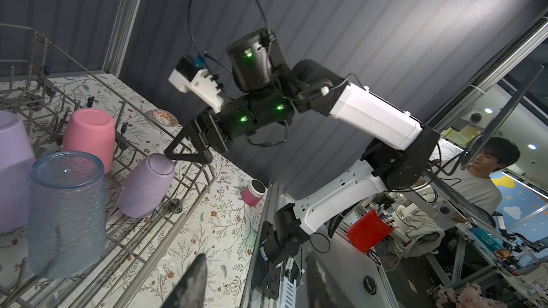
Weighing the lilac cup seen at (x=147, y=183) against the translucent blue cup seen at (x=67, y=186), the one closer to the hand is the translucent blue cup.
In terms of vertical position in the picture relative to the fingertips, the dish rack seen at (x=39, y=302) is further down.
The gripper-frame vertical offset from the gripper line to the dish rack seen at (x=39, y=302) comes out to 8.2 in down.
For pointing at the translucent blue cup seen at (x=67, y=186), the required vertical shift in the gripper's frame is down.
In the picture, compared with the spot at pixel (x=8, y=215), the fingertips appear lower.
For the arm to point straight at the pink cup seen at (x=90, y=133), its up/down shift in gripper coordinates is 1.8 in down.
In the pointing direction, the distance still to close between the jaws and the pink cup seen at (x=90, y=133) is 10.1 in.
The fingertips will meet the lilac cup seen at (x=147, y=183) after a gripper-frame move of 7.2 in left, 4.8 in down and 9.0 in forward.
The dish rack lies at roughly 10.8 in from the camera.
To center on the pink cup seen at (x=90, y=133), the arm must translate left.
